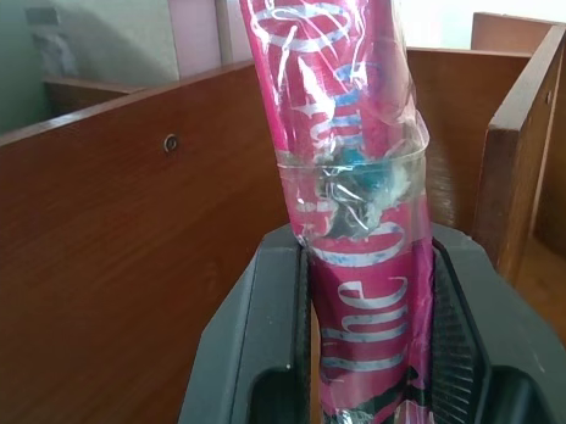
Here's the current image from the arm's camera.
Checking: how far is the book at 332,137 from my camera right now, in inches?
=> Around 2.7 inches.
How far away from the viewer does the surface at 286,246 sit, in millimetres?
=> I'd say 81 millimetres.
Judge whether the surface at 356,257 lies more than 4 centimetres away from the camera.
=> Yep.
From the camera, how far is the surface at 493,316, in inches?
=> 2.5 inches from the camera.
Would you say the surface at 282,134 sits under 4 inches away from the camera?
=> Yep.
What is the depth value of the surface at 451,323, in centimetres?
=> 6.9 centimetres, roughly.
